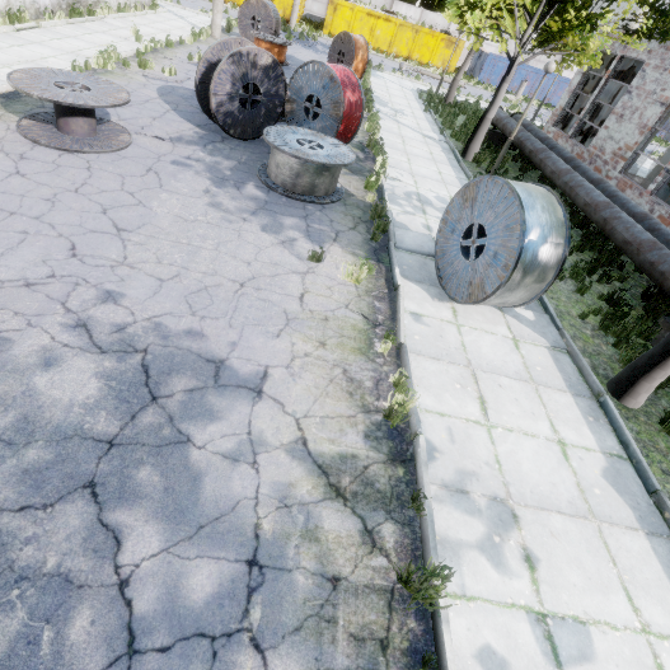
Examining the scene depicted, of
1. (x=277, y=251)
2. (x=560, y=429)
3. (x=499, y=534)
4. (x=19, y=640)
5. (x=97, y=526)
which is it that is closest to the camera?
(x=19, y=640)

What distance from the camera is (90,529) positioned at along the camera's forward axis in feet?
10.3

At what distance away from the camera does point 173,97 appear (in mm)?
11351

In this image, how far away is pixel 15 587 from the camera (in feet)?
9.02

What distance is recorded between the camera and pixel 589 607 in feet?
13.0

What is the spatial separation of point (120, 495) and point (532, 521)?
405 cm

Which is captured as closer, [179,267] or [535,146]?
[179,267]

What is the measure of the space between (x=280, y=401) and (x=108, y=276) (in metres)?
2.91

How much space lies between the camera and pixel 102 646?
2.69 meters

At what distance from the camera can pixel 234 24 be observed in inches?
950

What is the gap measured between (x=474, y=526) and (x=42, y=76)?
34.1 feet

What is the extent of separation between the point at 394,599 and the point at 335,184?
7.89 meters

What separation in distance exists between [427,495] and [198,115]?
11.2 m

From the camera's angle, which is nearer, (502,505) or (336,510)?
(336,510)

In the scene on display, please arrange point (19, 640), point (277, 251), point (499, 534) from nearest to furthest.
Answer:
point (19, 640)
point (499, 534)
point (277, 251)

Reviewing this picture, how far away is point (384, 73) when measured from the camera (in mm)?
26356

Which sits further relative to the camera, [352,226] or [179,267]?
[352,226]

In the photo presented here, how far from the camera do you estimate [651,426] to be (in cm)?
626

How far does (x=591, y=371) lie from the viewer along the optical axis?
662cm

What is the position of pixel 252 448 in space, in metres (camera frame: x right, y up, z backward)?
(-0.84, -1.13, -4.06)

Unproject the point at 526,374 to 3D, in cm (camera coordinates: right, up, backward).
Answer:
(286, -58, -632)

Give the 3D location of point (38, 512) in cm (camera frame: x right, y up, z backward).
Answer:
(-233, -139, -310)

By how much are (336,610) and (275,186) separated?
772cm
